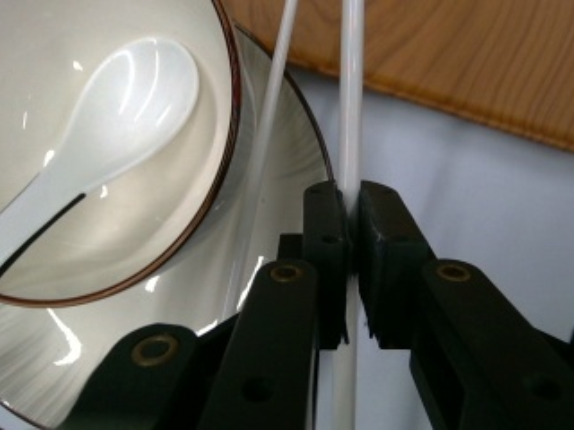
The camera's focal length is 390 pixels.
Q: How far away does the point at column 200, row 163 sit from the point where this was shot?
a) 16.6 cm b) 39.4 cm c) 25.6 cm
A: a
Q: What depth would a depth sensor at the camera report for the spoon at pixel column 119, row 108?
a) 6.5 cm b) 15.1 cm c) 4.3 cm d) 9.9 cm
A: b
Q: From where the camera stands, is the point at column 512, row 103 or the point at column 391, row 219 closer?
a) the point at column 391, row 219 b) the point at column 512, row 103
A: a
Q: How far does the plate at pixel column 287, row 153 lie from the point of view of this shot?
a) 16.0 cm b) 8.8 cm
A: a
